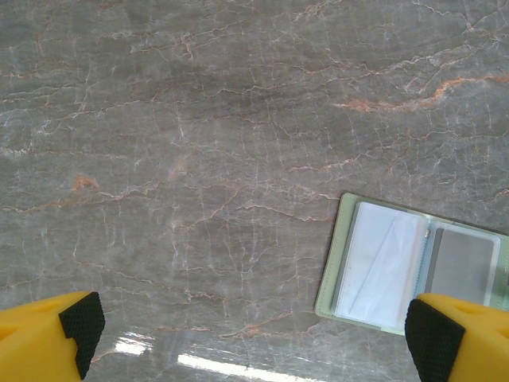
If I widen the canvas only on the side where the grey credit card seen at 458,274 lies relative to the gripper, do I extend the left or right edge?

right

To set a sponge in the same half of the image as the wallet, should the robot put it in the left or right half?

right

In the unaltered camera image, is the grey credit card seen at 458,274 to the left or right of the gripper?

right

